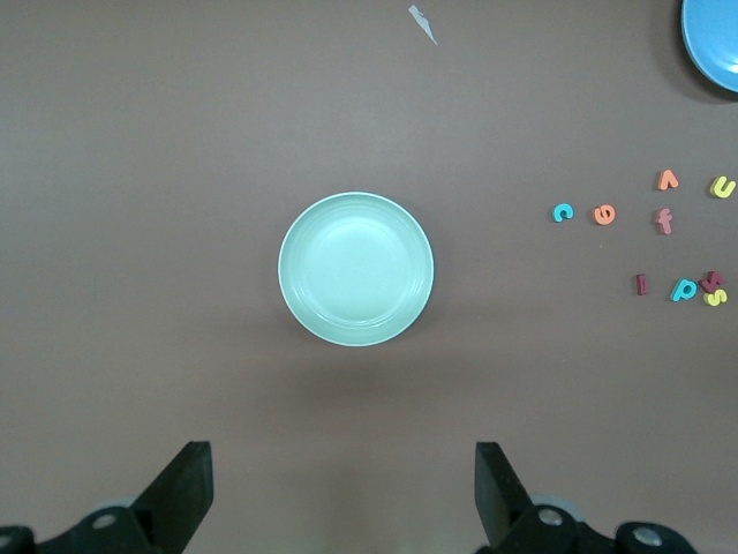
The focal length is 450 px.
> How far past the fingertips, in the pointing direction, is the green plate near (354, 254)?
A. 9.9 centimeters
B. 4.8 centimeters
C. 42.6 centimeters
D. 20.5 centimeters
C.
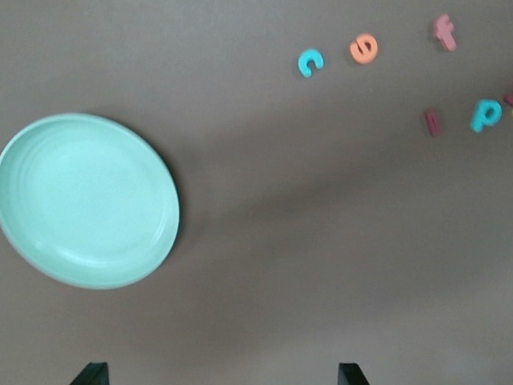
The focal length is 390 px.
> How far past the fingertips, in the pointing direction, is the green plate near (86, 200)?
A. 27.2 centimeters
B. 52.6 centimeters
A.
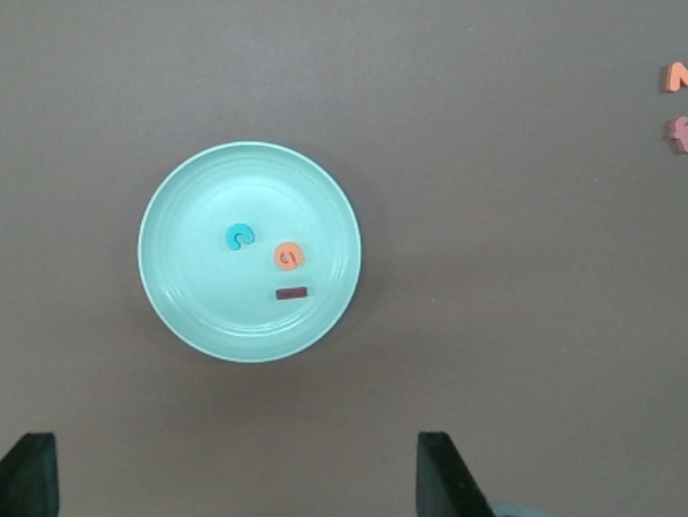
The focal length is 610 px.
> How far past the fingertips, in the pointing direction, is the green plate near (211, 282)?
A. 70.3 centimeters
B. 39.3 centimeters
B.
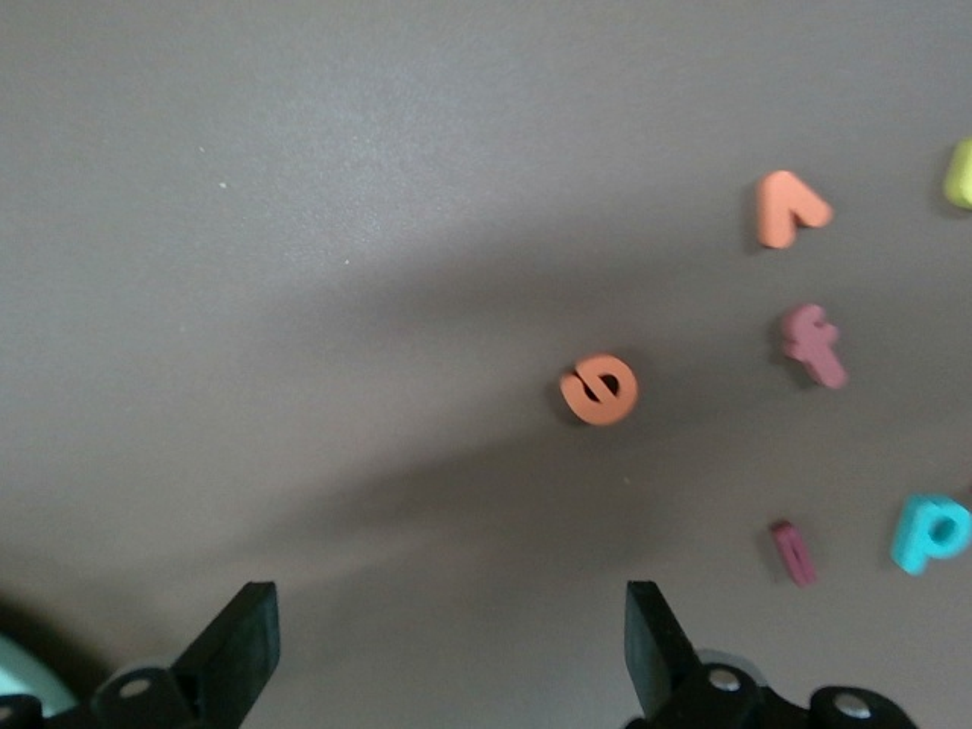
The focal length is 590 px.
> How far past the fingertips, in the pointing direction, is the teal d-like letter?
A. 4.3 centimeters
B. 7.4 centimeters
B.
